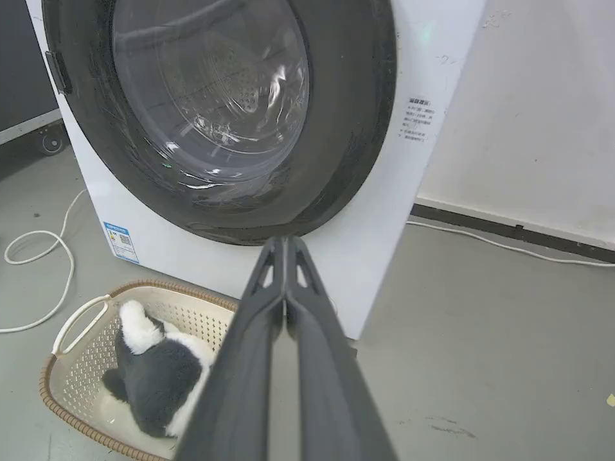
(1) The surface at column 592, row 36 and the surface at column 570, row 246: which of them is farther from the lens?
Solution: the surface at column 570, row 246
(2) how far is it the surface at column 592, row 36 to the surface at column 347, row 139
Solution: about 714 mm
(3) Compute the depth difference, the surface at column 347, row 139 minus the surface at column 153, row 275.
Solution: about -370 mm
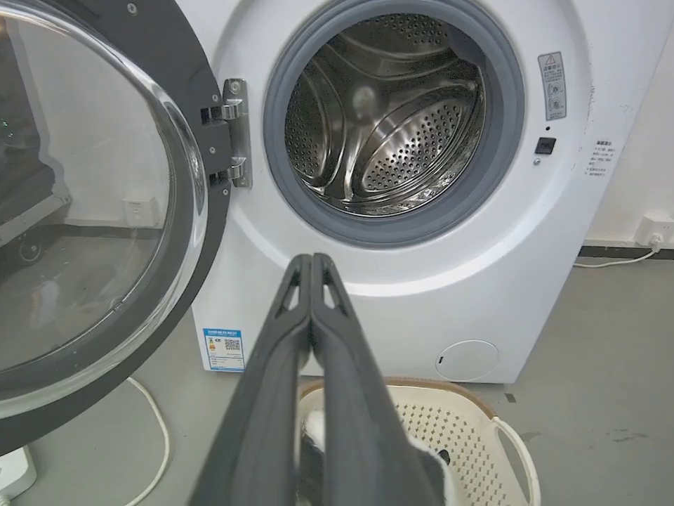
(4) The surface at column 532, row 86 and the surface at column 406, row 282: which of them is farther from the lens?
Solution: the surface at column 406, row 282
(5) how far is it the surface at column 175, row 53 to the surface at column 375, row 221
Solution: about 344 mm
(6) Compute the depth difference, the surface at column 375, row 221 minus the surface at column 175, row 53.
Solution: about 231 mm
